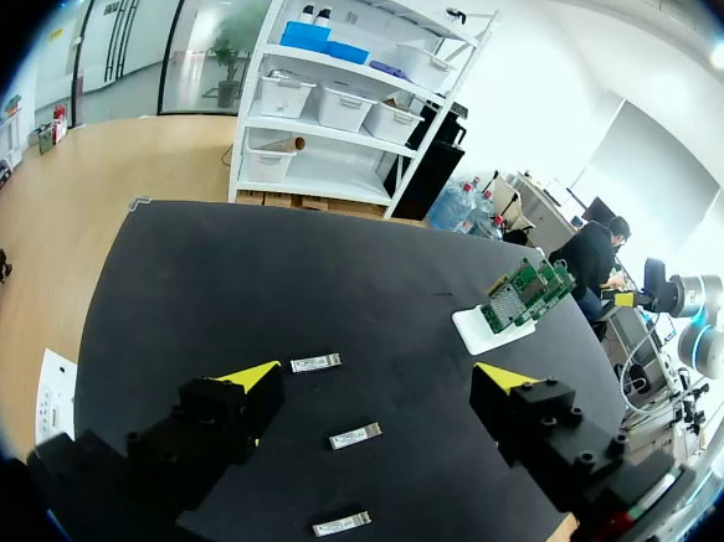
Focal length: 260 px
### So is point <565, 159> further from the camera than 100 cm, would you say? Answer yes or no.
Yes

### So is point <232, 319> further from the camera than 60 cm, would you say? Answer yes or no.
No

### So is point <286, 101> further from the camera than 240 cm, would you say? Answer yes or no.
No

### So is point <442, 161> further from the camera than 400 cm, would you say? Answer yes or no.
No

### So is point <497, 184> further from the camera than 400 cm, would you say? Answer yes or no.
No

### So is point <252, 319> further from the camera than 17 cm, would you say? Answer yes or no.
Yes

